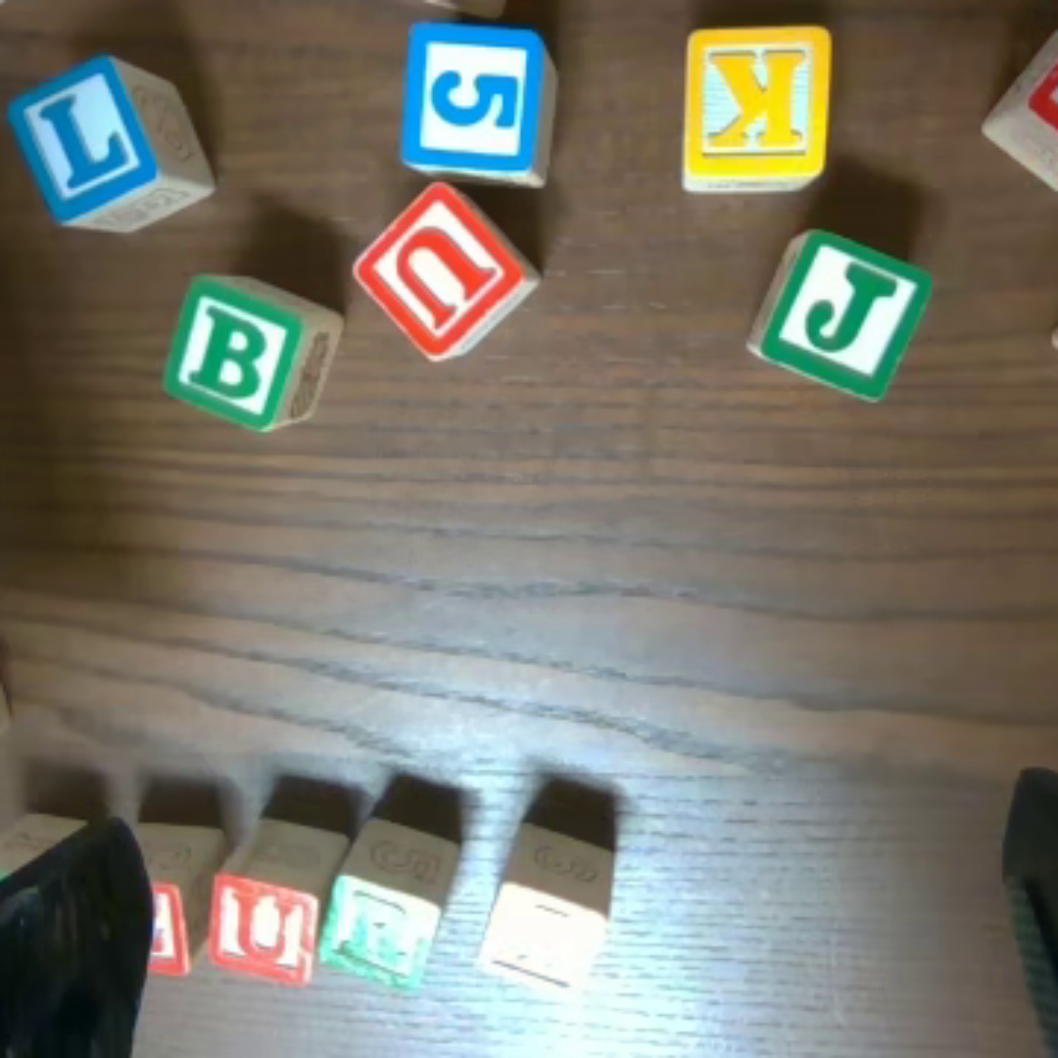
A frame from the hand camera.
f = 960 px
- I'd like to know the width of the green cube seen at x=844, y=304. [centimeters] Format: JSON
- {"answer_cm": 3.2}
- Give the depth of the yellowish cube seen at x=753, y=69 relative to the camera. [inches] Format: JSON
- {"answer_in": 8.0}
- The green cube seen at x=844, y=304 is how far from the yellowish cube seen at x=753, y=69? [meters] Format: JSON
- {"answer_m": 0.054}
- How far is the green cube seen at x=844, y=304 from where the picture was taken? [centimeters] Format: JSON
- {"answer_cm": 21.0}
